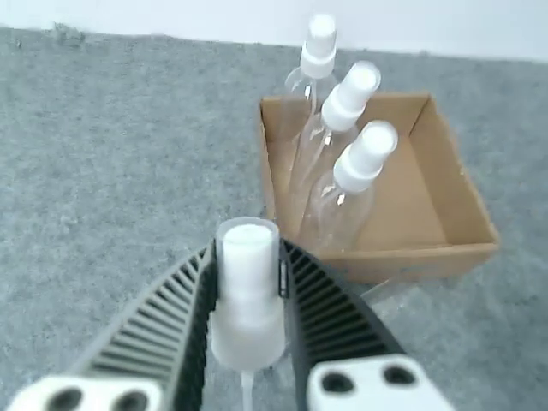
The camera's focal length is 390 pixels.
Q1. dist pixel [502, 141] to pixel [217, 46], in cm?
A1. Straight line: 38.2 centimetres.

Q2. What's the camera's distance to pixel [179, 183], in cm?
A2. Maybe 39.2 centimetres.

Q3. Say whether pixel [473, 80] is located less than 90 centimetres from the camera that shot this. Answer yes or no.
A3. Yes

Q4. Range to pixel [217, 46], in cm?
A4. About 51.4 centimetres.

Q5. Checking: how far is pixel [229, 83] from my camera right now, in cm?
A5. About 47.9 centimetres.

